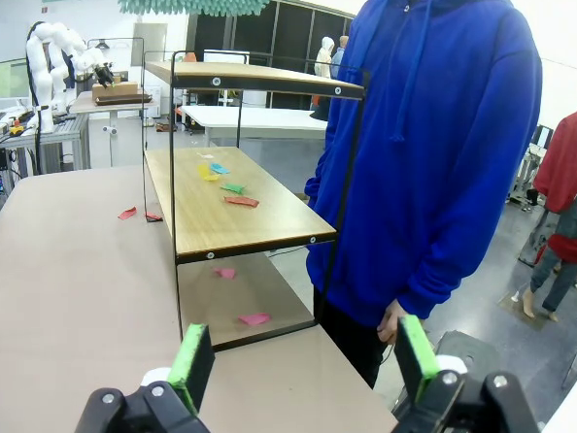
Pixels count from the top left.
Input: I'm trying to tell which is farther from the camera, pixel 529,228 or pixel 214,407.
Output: Pixel 529,228.
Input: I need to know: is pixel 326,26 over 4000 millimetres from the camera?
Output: Yes.
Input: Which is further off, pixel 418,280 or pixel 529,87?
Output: Pixel 418,280.
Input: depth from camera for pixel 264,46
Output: Roughly 6065 millimetres.
